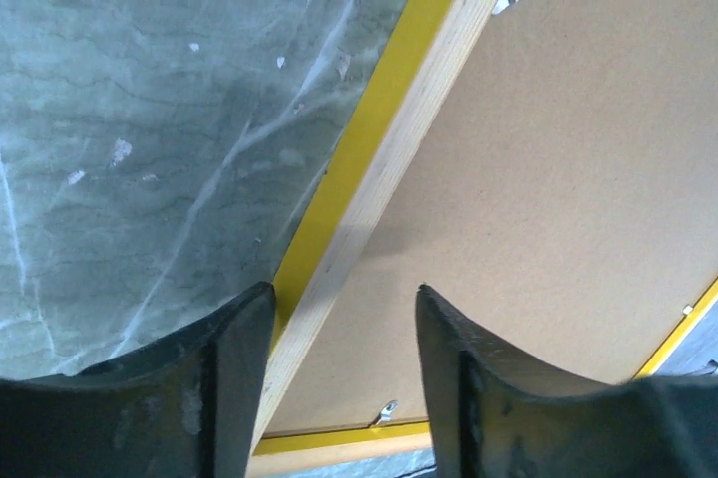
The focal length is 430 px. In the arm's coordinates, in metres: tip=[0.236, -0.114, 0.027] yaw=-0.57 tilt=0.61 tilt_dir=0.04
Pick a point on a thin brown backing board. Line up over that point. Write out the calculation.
Thin brown backing board: pixel (589, 189)
Spot straight below the gripper: (335, 282)
Offset right in the picture ≈ 0.148 m
Offset up in the picture ≈ 0.002 m
Picture right, in the arm's axes = (cos(yaw), sin(yaw)) = (cos(-0.57), sin(-0.57)) = (0.842, -0.540)
Picture up, in the arm's axes = (-sin(yaw), cos(yaw)) = (0.540, 0.842)
Move = offset right × picture right + offset up × picture up = 0.148 × (0.842, -0.540) + 0.002 × (0.540, 0.842) = (0.126, -0.078) m
New position = tip + move = (0.236, -0.114) + (0.126, -0.078) = (0.362, -0.192) m
Length of the move = √(0.126² + (-0.078)²) = 0.148 m
Lined up before moving (within 0.02 m)? 0.148 ≥ 0.02, so no
